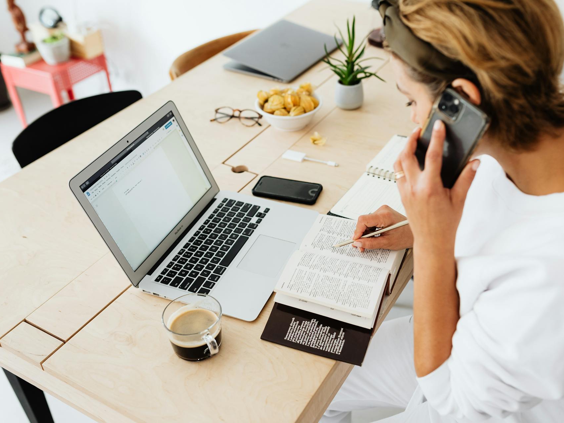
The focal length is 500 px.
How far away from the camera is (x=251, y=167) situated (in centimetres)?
136

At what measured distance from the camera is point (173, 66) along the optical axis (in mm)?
1985

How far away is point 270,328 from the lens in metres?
0.91

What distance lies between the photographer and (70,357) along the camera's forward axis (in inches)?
35.1

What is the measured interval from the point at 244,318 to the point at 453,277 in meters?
0.38

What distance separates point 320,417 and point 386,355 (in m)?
0.38

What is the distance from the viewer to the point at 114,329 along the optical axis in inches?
36.9

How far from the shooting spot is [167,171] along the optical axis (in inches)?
43.1

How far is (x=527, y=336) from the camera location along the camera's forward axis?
0.67 metres

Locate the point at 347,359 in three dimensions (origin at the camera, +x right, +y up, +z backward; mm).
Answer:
(113, -253, -847)

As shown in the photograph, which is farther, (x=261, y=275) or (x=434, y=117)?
(x=261, y=275)

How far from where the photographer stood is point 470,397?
753 mm

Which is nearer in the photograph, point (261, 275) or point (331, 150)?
point (261, 275)

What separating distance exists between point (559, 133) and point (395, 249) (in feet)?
1.23

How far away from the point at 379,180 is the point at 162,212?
1.79 feet

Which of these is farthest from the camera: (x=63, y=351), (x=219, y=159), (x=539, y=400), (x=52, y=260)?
(x=219, y=159)

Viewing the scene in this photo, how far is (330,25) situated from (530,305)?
172 cm

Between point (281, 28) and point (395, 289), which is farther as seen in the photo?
point (281, 28)

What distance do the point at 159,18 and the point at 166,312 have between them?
8.67 feet

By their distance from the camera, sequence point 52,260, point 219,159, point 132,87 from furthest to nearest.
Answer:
point 132,87 > point 219,159 > point 52,260

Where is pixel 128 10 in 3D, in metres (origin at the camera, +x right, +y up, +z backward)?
(-0.96, 1.26, -3.12)

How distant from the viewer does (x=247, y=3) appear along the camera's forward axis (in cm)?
279

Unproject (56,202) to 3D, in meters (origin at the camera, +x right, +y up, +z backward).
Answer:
(-0.58, 0.02, -1.28)
